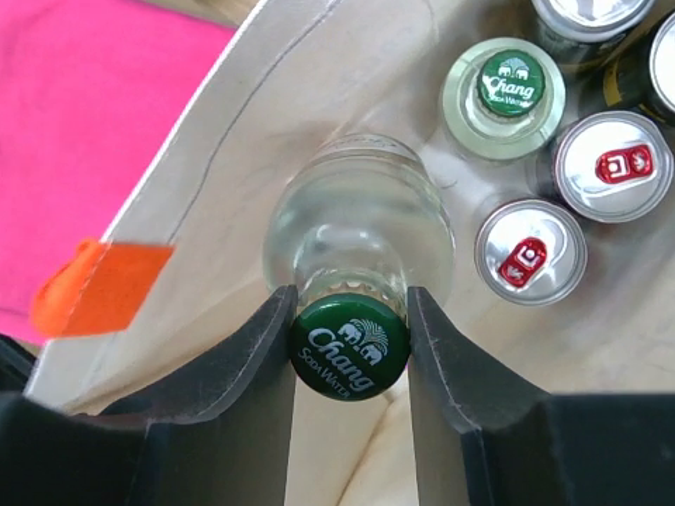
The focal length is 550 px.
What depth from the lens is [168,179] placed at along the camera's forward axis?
17.2 centimetres

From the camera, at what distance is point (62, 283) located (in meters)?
0.179

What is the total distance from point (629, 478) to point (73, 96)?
45.9 cm

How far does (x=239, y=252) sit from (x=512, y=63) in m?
0.137

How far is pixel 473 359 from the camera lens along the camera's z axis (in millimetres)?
95

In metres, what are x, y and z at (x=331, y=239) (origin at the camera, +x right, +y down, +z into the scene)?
(-0.002, -0.004, 0.154)

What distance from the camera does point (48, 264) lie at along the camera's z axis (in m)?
0.435

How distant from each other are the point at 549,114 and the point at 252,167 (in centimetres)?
14.5

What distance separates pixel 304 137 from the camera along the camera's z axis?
0.210 metres

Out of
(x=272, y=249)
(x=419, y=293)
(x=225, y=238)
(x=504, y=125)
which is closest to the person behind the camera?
(x=419, y=293)

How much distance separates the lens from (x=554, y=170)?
0.250 metres

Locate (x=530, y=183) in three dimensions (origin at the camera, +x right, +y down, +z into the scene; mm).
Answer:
(127, -46, 354)

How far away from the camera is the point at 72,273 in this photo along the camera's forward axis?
0.178 m

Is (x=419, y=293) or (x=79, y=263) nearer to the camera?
(x=419, y=293)

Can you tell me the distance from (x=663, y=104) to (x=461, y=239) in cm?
18.4

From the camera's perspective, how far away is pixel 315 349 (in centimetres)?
10.0

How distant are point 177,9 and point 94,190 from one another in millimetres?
151

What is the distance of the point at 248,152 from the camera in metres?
0.190

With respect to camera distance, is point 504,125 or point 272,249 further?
point 504,125

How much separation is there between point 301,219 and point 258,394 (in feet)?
0.288

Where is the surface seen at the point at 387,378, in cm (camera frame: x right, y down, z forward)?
(0.8, 1.9, 8.6)

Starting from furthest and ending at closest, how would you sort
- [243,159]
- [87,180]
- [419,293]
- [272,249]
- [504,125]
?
[87,180] > [504,125] > [243,159] > [272,249] > [419,293]

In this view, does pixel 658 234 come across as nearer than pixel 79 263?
No
